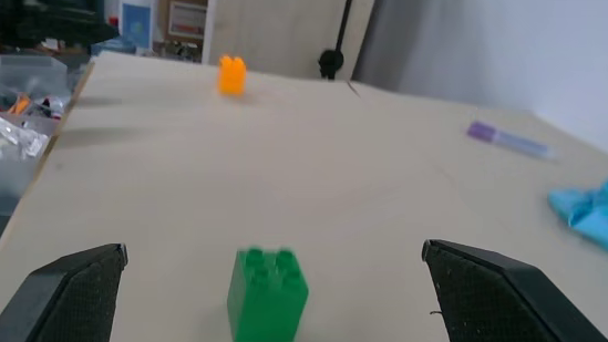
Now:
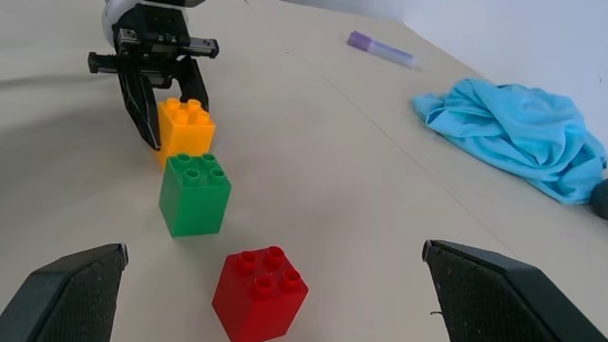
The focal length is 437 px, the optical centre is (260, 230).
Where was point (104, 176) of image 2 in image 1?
[174, 264]
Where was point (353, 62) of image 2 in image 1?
[475, 153]
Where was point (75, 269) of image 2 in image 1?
on the gripper
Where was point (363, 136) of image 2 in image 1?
[486, 236]
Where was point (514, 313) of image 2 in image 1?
on the gripper
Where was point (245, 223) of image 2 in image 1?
[326, 335]
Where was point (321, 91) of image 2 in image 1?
[435, 183]
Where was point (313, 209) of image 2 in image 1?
[417, 325]
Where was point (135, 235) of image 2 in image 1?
[192, 337]
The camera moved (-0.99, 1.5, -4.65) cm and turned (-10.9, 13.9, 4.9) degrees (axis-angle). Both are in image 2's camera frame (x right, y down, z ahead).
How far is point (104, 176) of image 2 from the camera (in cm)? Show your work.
Same point in image 1: (174, 264)
Lens distortion: small
Corrected for the turn = (174, 264) rotated by (10.9, -13.9, -4.9) degrees = (55, 192)
Parallax in x = 55 - 104 = -49 px
Pixels from centre = 55 - 260 = -205 px
Depth = (focal length · move right - pixels from centre · move ahead) / parallax = (437 · (-0.99) - (-205) · (-4.65)) / (-49) = (-432.63 - 953.25) / (-49) = -1385.88 / (-49) = 28.3 cm
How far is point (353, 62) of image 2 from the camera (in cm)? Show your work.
Same point in image 1: (475, 153)
Lens distortion: small
Corrected for the turn = (475, 153) rotated by (10.9, -13.9, -4.9) degrees = (353, 60)
Parallax in y = 60 - 62 = -2 px, too small to triangulate
Depth ≈ 63.5 cm
